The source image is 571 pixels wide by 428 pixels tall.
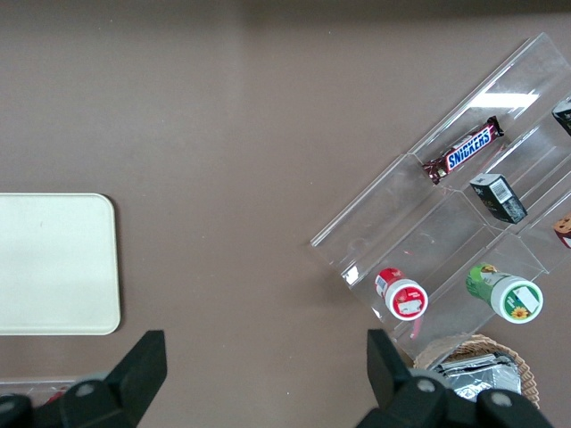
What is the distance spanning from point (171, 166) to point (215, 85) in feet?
0.515

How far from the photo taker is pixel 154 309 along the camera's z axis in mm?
645

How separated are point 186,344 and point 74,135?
1.373 feet

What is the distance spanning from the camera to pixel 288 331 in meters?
0.645

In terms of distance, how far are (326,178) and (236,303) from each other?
27.6 centimetres

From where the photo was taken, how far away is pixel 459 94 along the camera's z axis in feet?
1.952

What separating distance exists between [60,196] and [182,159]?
0.737 feet

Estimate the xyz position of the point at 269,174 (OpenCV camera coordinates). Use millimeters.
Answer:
(-36, -64, 614)

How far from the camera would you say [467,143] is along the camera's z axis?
543 millimetres

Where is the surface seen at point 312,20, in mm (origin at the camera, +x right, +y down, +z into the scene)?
(35, -312, 582)

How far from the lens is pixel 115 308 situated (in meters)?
0.644

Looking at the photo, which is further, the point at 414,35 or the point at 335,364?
the point at 335,364

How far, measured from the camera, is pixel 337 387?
0.660 meters

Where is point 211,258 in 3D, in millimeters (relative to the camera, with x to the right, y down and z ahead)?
(-143, 84, 631)

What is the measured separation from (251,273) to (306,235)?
120mm

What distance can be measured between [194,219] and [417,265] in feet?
1.312

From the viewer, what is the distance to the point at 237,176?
61.5 cm

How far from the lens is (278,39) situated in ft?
1.921

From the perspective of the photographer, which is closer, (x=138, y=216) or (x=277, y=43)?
(x=277, y=43)

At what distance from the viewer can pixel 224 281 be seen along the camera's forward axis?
63.6 cm
